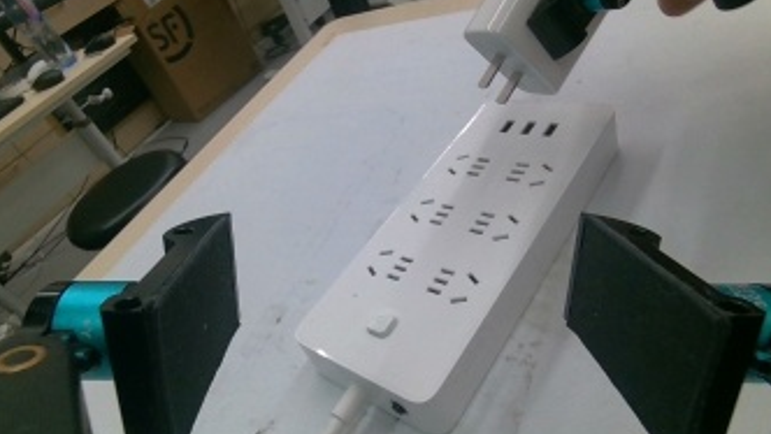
* **camera-to-cardboard box seen at (196, 61) distance:** 8 feet
* **the power strip seen at (402, 333) distance from the cardboard box seen at (196, 61):** 8 feet
